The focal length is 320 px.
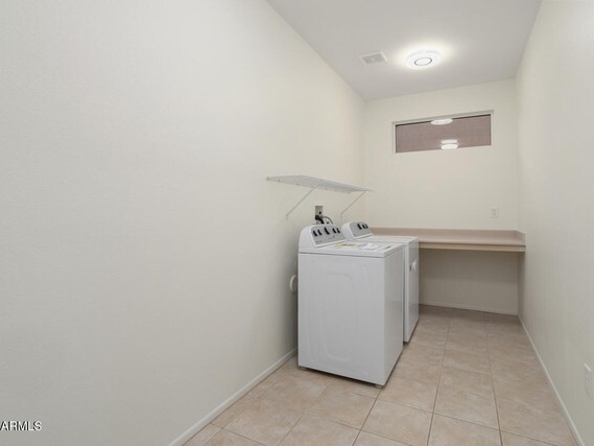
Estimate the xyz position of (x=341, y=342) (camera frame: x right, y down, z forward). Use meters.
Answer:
(0.29, 0.76, 2.07)

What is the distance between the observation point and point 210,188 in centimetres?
167

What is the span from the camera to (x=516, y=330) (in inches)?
115

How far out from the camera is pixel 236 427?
1611mm

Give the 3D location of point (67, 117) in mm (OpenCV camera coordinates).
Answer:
(-755, -347, 1078)

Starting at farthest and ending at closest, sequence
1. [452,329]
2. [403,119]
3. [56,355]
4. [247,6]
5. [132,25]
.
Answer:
[403,119], [452,329], [247,6], [132,25], [56,355]

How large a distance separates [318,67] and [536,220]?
6.96 feet

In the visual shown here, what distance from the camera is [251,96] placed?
6.48ft

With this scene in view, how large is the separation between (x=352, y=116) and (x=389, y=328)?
2.41m

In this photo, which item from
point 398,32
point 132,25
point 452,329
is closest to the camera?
point 132,25

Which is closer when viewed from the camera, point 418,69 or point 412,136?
point 418,69

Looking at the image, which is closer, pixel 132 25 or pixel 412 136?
pixel 132 25

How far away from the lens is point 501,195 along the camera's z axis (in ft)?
11.1

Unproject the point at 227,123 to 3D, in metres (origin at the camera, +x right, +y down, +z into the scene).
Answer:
(-0.38, -0.55, 1.79)

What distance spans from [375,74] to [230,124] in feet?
6.70

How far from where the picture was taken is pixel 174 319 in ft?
4.82

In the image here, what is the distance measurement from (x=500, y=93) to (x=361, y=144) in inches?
59.4

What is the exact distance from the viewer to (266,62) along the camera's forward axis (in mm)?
2126

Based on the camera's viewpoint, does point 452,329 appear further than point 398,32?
Yes

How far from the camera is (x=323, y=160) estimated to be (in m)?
2.90

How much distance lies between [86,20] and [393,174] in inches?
131

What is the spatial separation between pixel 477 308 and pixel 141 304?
3.50m

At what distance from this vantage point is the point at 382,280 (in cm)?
194
